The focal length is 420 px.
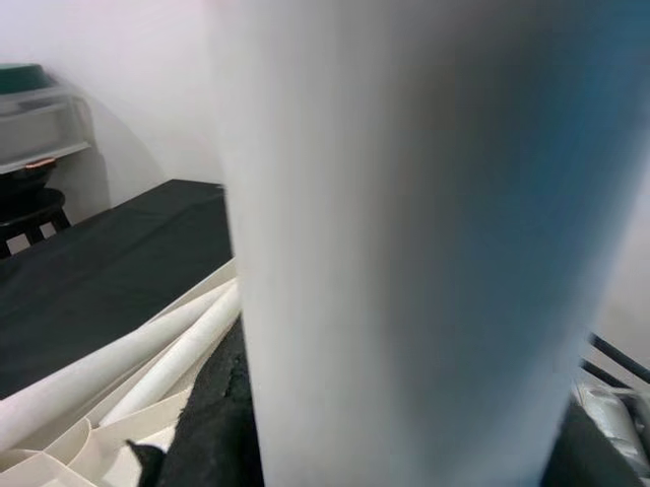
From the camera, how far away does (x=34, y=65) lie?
83.4cm

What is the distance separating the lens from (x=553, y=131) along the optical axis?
44 mm

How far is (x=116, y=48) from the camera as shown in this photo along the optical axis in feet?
2.661

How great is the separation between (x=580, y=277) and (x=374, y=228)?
0.030 meters

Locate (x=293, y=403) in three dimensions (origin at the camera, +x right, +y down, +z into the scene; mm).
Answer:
(-6, 23, 60)

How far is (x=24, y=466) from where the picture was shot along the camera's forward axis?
331mm

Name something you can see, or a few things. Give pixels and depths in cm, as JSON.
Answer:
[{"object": "leg", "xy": [406, 245], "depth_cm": 4.7}]

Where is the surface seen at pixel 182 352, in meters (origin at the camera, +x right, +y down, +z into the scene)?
(-0.157, 0.113, 0.429)

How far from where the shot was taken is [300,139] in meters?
0.046

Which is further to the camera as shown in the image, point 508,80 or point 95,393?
point 95,393

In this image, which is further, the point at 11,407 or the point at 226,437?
the point at 11,407

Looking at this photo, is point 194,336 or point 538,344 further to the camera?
point 194,336

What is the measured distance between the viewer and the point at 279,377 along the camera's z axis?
6.0 centimetres

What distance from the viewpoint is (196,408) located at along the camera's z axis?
2.69 inches

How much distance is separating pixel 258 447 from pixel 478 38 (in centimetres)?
6.7

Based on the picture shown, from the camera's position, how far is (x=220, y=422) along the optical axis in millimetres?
67

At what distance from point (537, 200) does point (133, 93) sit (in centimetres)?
96.6

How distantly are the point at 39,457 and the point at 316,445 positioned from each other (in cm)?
39.2
